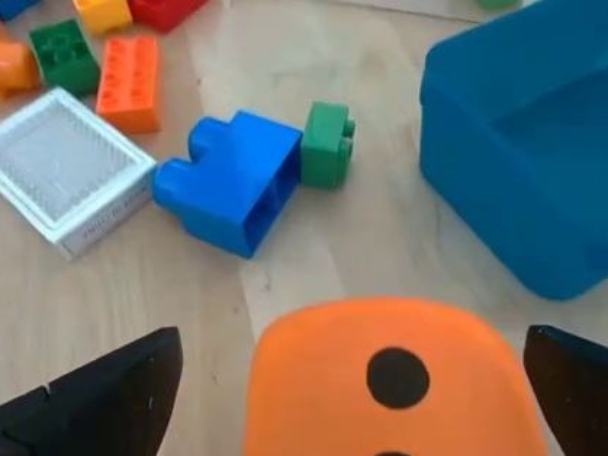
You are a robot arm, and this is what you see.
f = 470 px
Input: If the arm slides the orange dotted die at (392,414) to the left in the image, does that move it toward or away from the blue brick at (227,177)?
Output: toward
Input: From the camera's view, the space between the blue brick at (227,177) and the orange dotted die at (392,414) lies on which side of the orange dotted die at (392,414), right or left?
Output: left
